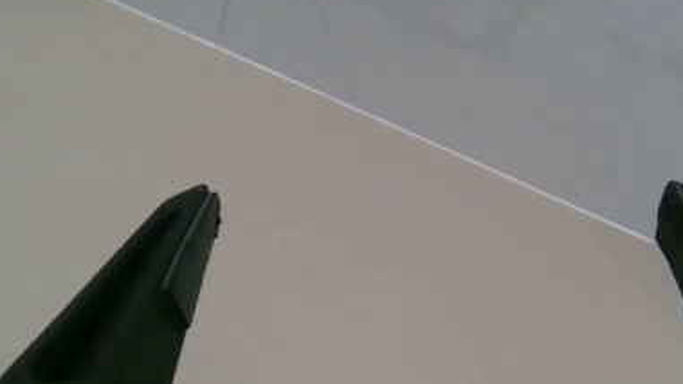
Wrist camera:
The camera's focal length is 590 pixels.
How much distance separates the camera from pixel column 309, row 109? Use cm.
58.7 centimeters
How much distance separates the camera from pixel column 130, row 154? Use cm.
45.9 centimeters
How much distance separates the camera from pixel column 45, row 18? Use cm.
58.3 centimeters
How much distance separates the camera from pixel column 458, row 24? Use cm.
68.9 centimeters
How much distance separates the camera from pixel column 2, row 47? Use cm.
52.5 centimeters
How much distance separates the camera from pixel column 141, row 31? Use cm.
61.3 centimeters
